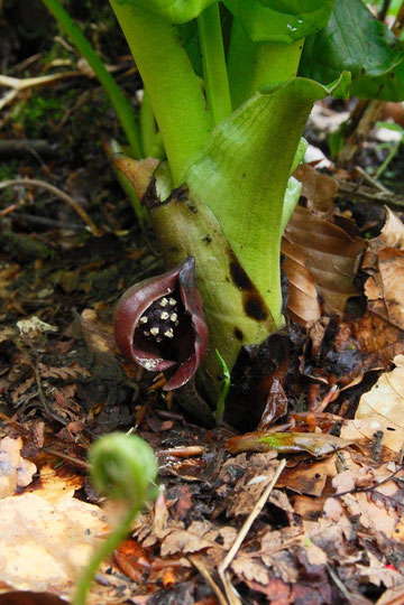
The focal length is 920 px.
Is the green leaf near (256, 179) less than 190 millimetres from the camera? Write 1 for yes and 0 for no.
0
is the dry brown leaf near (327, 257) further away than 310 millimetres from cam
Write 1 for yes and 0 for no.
1
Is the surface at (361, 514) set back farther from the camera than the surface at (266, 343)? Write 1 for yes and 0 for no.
0
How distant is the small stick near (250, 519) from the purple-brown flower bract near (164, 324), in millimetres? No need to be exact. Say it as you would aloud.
Eighty-six millimetres.
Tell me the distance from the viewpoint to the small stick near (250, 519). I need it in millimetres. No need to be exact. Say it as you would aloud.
Three hundred twenty-eight millimetres.
